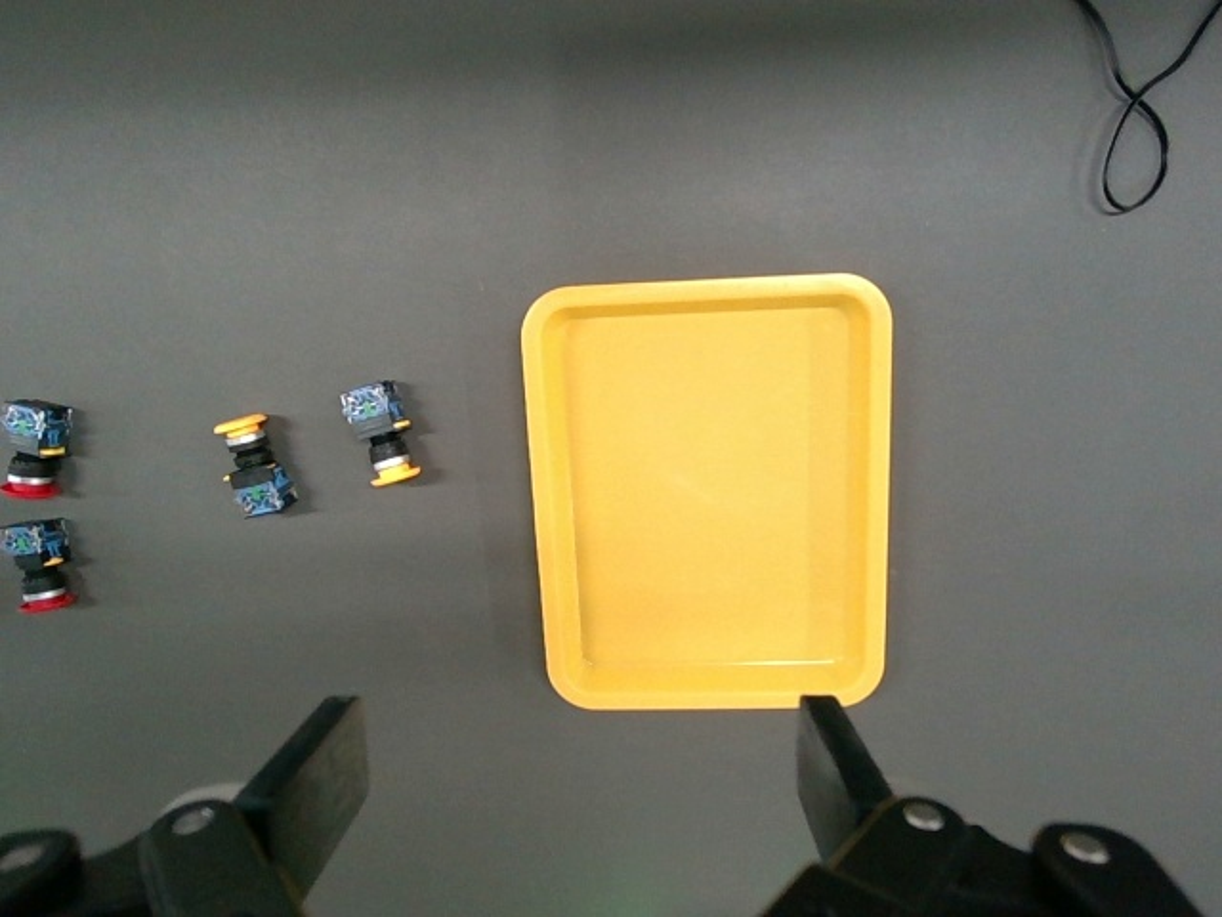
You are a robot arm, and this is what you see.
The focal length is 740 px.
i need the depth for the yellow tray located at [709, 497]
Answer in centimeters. 58.1 cm
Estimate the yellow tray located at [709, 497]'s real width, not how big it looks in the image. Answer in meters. 0.265 m
